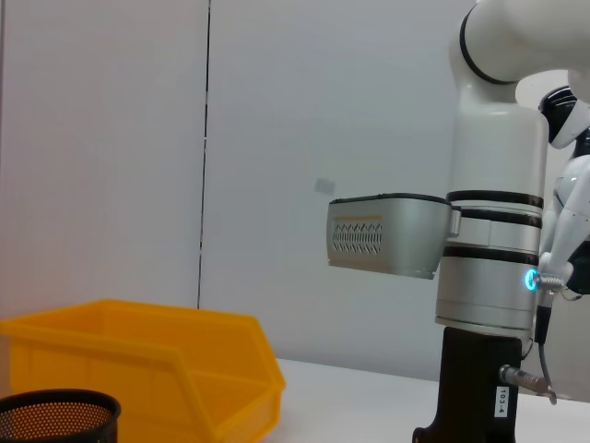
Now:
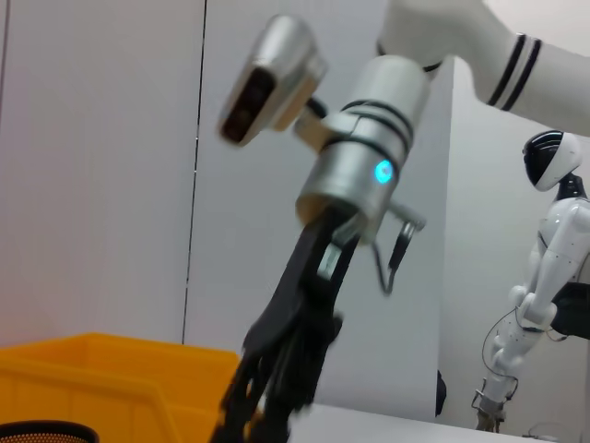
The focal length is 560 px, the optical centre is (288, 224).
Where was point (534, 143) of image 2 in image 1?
[550, 99]
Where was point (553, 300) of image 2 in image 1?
[569, 259]
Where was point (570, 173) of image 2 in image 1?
[587, 129]
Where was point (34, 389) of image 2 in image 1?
[50, 357]
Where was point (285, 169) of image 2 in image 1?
[298, 128]
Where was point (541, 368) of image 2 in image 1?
[555, 328]
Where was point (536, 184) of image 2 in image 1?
[552, 141]
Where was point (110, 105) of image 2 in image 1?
[115, 62]
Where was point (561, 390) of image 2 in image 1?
[575, 349]
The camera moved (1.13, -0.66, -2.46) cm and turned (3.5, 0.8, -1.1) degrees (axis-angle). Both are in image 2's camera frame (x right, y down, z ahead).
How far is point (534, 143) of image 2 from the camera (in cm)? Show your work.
Same point in image 1: (550, 99)
Lens distortion: small
Without the rotation = (550, 99) rotated by (-3.5, -0.8, 1.1) degrees = (540, 140)
Shift in x = 540 - 534 = 6 px, too small to triangulate
Depth by eye ≈ 197.9 cm
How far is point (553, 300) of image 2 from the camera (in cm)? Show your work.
Same point in image 1: (569, 259)
Lens distortion: small
Without the rotation = (569, 259) rotated by (-3.5, -0.8, 1.1) degrees = (560, 298)
Shift in x = 560 - 553 = 7 px, too small to triangulate
Depth by eye ≈ 187.3 cm
